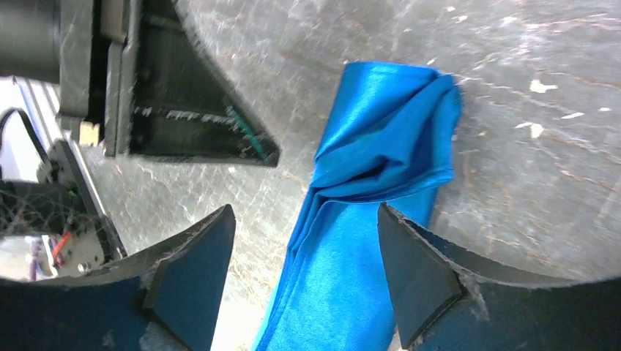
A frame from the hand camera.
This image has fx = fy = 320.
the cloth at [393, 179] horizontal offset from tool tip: 5 centimetres right.
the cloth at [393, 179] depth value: 17 centimetres.
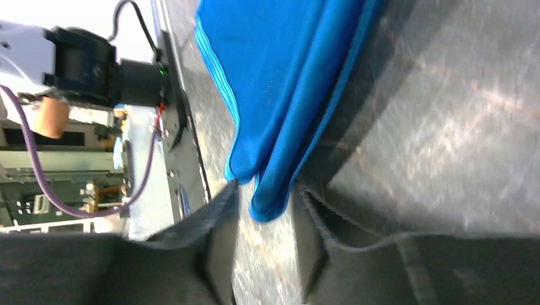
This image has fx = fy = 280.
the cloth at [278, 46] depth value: 17 centimetres.
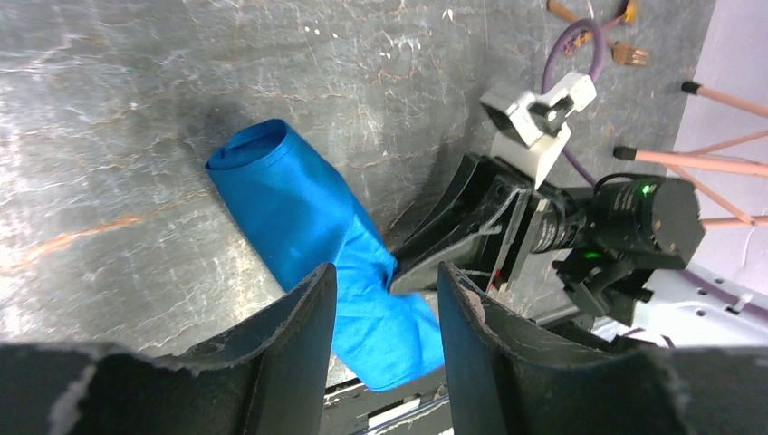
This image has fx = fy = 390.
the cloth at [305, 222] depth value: 23 centimetres.
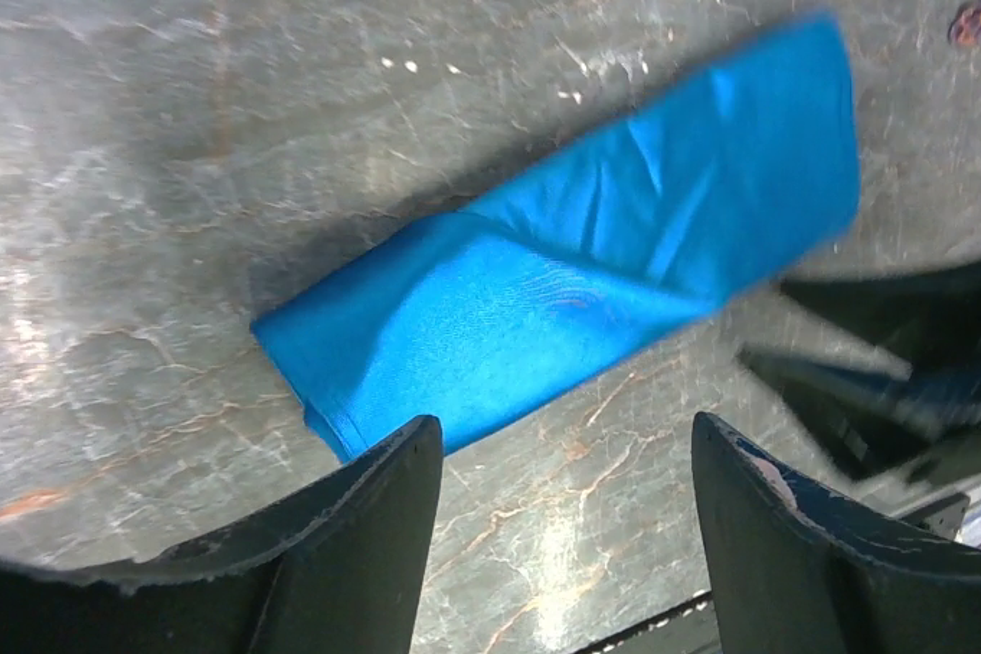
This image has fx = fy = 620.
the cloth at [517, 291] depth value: 22 centimetres.
